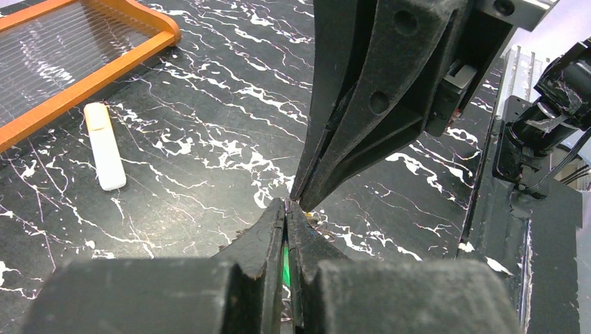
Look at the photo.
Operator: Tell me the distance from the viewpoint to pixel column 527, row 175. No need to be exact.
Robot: 0.39 m.
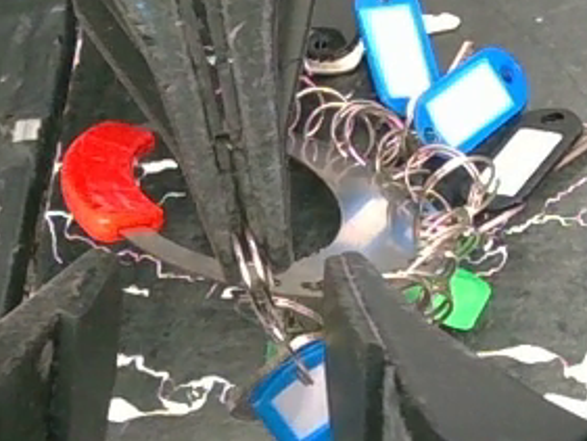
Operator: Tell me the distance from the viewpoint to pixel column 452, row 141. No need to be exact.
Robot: 0.26 m.
